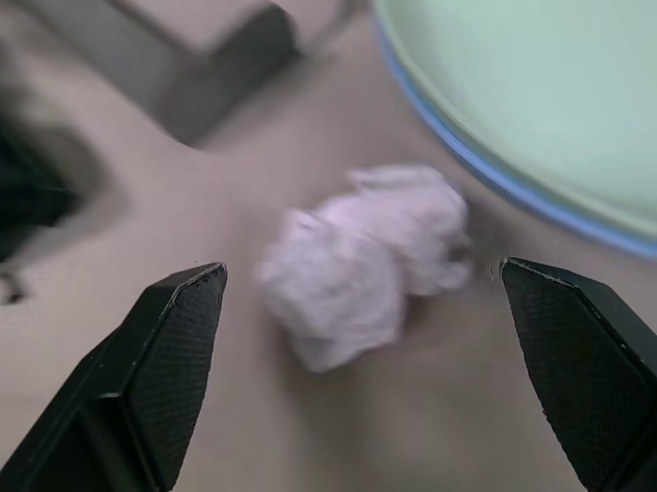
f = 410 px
> How much distance separates the camera from the spot at [374, 230]?
I'd estimate 10.0 centimeters.
> I want to know how far the crumpled white wad at [354, 260] is from the camera.
The depth is 9.6 centimeters.
> depth from camera for the spot at [424, 236]
Approximately 10.0 centimeters.
> Looking at this photo, what's the depth of the spot at [248, 236]?
The depth is 12.4 centimeters.
